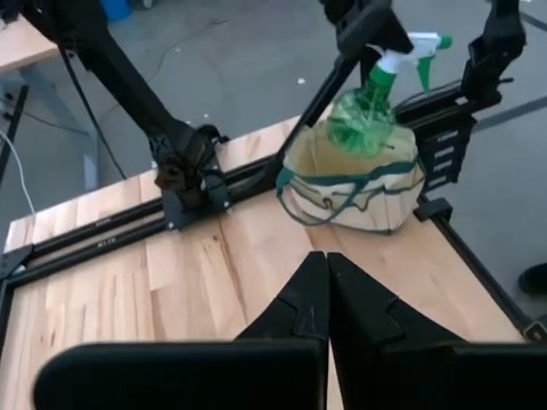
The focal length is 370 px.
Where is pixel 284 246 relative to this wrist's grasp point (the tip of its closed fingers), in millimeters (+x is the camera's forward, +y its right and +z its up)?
(515, 3, -50)

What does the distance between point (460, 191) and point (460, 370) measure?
1795mm

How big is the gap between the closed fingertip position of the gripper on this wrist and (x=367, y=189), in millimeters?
423

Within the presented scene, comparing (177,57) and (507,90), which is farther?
(177,57)

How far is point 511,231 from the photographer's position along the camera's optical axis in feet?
4.739

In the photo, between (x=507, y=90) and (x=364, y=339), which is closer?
(x=364, y=339)

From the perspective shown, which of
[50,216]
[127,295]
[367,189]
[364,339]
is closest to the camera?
[364,339]

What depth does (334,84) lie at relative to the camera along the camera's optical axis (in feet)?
1.952

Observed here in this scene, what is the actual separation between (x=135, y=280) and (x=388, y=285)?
16.60 inches

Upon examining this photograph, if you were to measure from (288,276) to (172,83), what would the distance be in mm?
2616

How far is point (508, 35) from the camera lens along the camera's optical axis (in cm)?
61.3

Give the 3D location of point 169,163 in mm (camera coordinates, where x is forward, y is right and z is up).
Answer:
(599, -166, 66)

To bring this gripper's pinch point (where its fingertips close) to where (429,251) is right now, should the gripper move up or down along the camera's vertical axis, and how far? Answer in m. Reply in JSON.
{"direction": "down", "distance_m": 0.052}

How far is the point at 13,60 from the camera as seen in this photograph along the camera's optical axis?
1621mm

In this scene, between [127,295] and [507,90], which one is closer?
[127,295]

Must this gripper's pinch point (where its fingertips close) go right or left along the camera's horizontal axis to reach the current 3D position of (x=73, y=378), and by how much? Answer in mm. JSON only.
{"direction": "left", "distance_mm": 36}

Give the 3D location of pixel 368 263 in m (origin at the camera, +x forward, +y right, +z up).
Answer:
(0.569, 0.149, -0.092)

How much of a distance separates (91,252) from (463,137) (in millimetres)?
768

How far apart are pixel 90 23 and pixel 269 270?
0.421m

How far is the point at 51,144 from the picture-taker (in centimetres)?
259.3

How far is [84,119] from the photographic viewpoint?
242.7 centimetres

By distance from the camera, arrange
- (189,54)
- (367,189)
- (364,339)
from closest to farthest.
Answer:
(364,339)
(367,189)
(189,54)

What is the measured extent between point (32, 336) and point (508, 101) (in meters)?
2.282

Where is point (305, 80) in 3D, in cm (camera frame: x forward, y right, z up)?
(251.8, 22.4, 85.2)

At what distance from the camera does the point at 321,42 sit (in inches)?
110.25

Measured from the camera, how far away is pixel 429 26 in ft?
8.657

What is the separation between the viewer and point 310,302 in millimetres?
73
